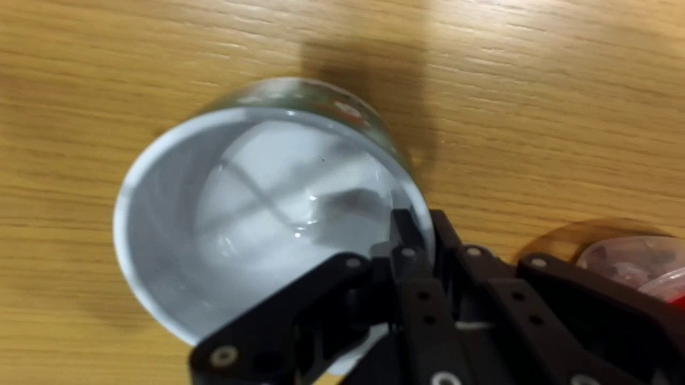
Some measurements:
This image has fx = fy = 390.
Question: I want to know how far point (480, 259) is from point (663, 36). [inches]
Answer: 7.1 in

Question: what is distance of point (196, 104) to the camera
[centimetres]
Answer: 21.2 cm

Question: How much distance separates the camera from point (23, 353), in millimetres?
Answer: 276 mm

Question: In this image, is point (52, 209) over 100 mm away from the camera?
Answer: yes

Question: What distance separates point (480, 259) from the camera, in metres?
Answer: 0.124 m

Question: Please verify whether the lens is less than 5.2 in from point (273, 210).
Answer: no

